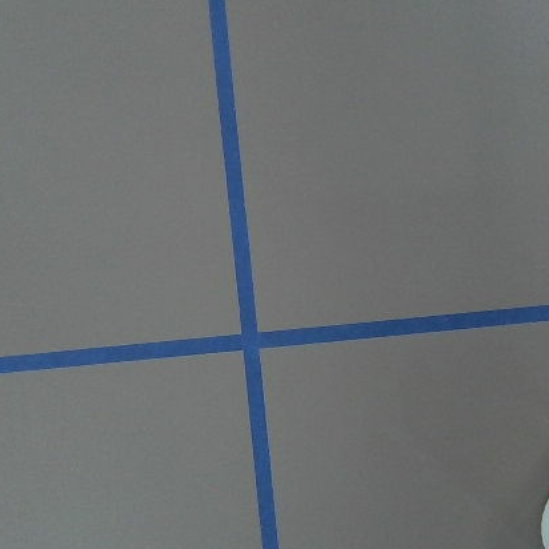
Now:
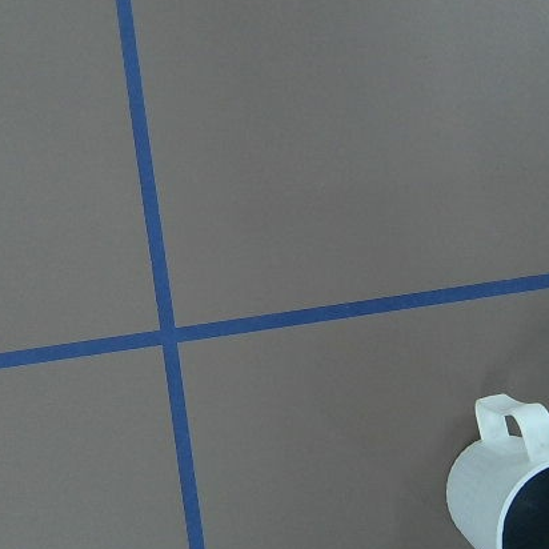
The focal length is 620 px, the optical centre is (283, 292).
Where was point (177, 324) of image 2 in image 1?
[260, 328]
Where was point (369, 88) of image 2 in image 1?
[484, 75]
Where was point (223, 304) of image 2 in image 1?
[310, 309]
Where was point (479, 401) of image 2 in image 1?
out of view
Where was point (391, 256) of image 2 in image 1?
[497, 265]
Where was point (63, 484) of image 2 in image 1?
[132, 493]
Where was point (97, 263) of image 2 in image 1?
[176, 258]
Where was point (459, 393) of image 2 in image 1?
out of view
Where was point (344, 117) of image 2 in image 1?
[454, 108]
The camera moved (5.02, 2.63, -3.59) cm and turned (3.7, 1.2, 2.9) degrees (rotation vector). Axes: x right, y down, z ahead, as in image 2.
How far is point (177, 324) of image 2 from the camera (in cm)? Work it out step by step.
In image 1: (260, 328)
Lens distortion: small
Without the rotation = (260, 328) rotated by (-3.7, -1.2, -2.9) degrees = (250, 370)
Parallax in x = 250 − 177 = 73 px
Pixels from centre = 250 − 283 = -33 px
Depth = (focal length × move right − pixels from centre × move ahead) / parallax = (620 × 5.02 − (-33) × (-3.59)) / 73 = (3112.4 − 118.47) / 73 = 2993.93 / 73 = 41.0 cm
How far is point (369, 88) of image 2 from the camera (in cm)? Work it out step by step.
In image 1: (484, 75)
Lens distortion: small
Without the rotation = (484, 75) rotated by (-3.7, -1.2, -2.9) degrees = (456, 111)
Parallax in x = 456 − 369 = 87 px
Pixels from centre = 456 − 283 = 173 px
Depth = (focal length × move right − pixels from centre × move ahead) / parallax = (620 × 5.02 − 173 × (-3.59)) / 87 = (3112.4 − (-621.07)) / 87 = 3733.47 / 87 = 42.9 cm
